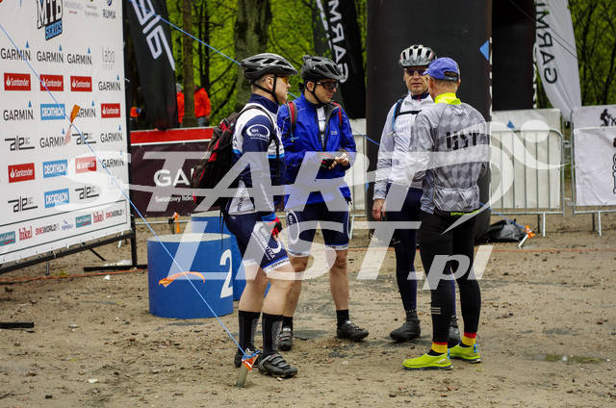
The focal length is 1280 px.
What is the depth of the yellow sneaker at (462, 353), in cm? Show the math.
Edges: (448, 352), (480, 354)
True span parallel to the image plane ≈ 18.6 cm
Span in pixels = √((480 − 448)² + (354 − 352)²) = 32 px
Depth = focal length × true span ÷ span in pixels = 1280 × 18.6 ÷ 32 = 744.0 cm
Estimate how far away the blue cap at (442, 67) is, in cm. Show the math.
Edges: (424, 72), (460, 72)
True span parallel to the image plane ≈ 20.0 cm
Span in pixels = 460 − 424 = 36 px
Depth = focal length × true span ÷ span in pixels = 1280 × 20.0 ÷ 36 = 711.1 cm
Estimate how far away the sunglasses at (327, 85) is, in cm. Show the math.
Edges: (315, 84), (338, 86)
True span parallel to the image plane ≈ 13.9 cm
Span in pixels = √((338 − 315)² + (86 − 84)²) = 23 px
Depth = focal length × true span ÷ span in pixels = 1280 × 13.9 ÷ 23 = 773.6 cm
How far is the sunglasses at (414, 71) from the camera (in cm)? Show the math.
Edges: (404, 71), (425, 71)
True span parallel to the image plane ≈ 13.2 cm
Span in pixels = 425 − 404 = 21 px
Depth = focal length × true span ÷ span in pixels = 1280 × 13.2 ÷ 21 = 804.6 cm
